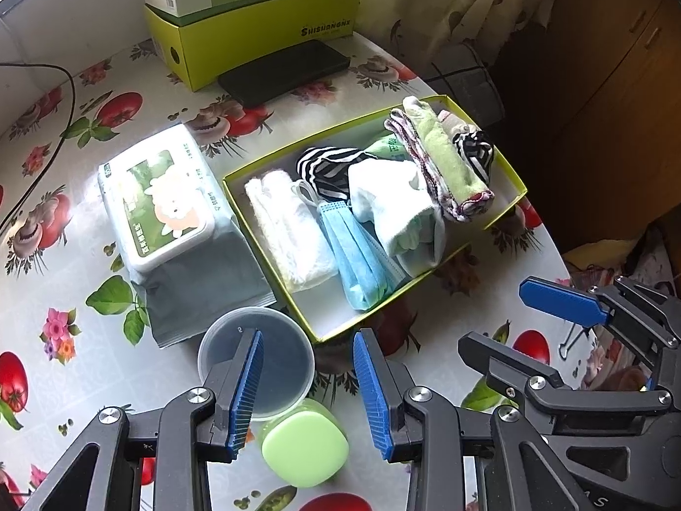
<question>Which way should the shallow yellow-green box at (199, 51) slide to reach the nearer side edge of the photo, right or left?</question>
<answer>left</answer>
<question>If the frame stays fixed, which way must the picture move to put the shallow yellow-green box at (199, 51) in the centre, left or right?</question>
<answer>right</answer>
